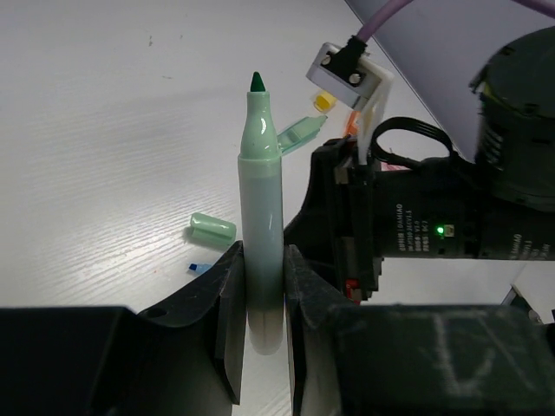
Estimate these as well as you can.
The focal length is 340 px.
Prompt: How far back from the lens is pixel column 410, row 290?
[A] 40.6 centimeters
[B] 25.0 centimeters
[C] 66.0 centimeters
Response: A

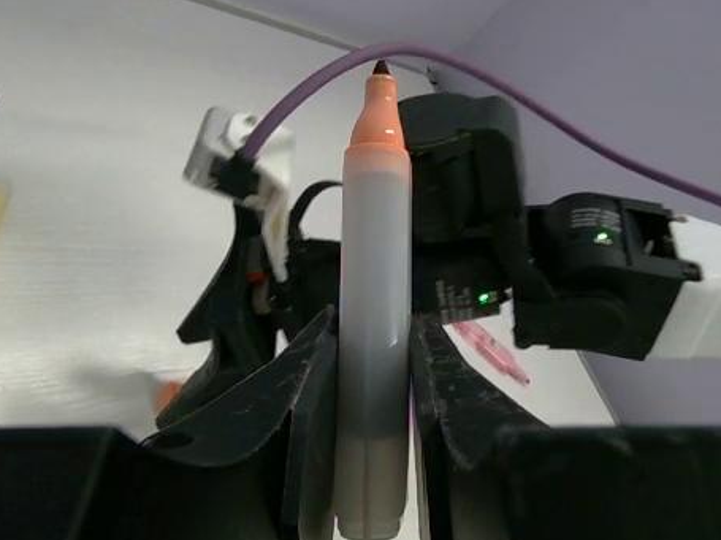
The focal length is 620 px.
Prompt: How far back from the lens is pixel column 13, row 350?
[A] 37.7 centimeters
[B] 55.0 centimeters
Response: A

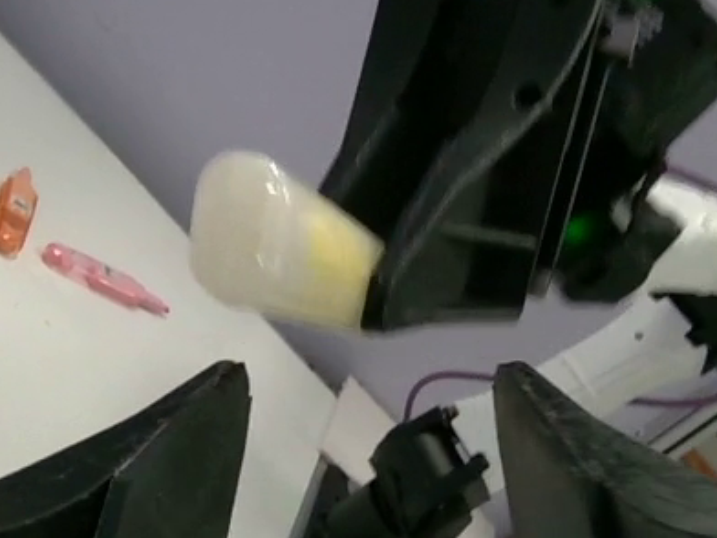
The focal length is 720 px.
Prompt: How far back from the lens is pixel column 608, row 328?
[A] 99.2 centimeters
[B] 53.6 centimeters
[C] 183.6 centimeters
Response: B

